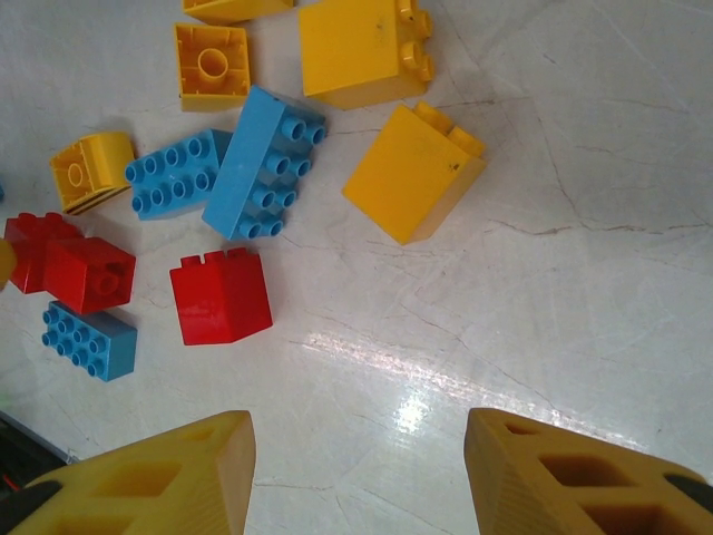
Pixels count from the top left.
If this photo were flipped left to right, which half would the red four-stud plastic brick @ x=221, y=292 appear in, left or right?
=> Right.
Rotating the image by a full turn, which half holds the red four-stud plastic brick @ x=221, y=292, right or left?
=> Left.
